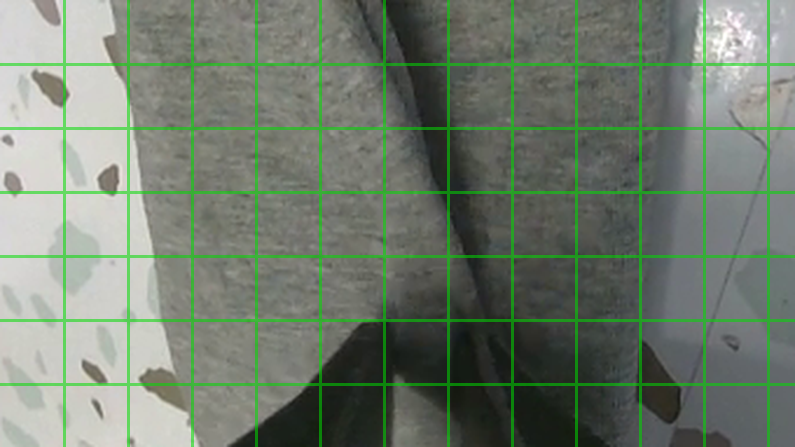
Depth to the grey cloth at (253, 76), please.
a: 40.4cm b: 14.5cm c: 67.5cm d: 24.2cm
b
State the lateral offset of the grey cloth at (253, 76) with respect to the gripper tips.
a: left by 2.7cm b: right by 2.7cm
a
